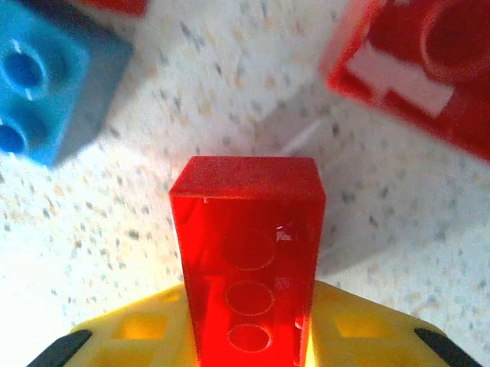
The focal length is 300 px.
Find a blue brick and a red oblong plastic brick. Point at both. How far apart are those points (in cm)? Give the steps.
Blue brick: at (46, 85), depth ≈ 5.6 cm
Red oblong plastic brick: at (246, 230), depth ≈ 6.6 cm
Difference across the image ≈ 4.7 cm
Depth difference = 6.6 − 5.6 = 1.0 cm
Distance = √(difference across the image² + depth difference²) = √(4.7² + 1.0²) = 4.8 cm
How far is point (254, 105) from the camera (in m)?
0.08
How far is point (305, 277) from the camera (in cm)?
7.0
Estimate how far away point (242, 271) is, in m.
0.07
